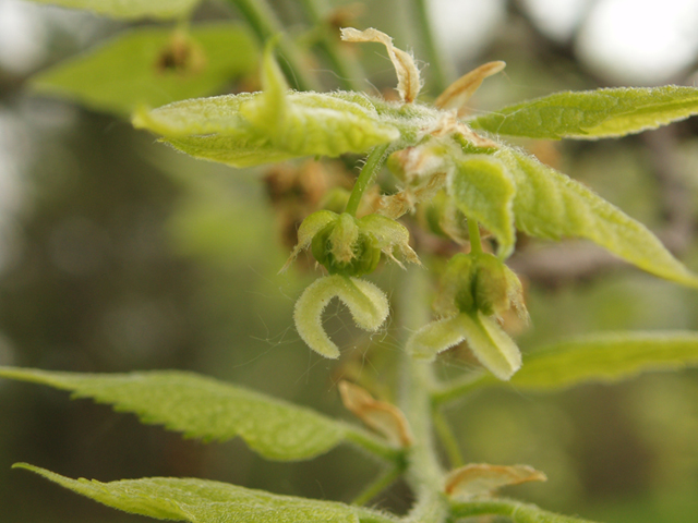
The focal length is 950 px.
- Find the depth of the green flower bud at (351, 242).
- 53 mm
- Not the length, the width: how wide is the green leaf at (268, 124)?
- 6 mm
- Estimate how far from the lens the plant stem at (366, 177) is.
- 54 mm
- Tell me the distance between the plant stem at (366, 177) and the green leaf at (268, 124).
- 9 mm
